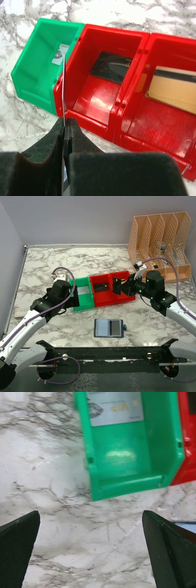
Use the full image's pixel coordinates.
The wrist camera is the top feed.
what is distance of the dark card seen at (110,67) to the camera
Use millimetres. 364 millimetres
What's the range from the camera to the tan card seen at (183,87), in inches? 12.0 inches
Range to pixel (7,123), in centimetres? 41.6 centimetres
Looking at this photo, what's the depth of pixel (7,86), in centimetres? 45.3 centimetres
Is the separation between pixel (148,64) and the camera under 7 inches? no
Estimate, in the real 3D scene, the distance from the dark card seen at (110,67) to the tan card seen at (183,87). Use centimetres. 13.4 centimetres
